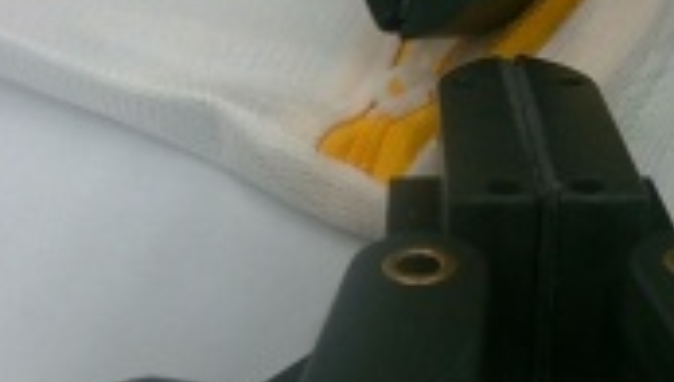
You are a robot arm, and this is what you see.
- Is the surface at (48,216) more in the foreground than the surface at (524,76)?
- Nope.
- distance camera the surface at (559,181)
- Approximately 63 mm.
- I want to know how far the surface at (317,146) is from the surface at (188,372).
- ~32 mm
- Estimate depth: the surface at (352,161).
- 108 mm or so.
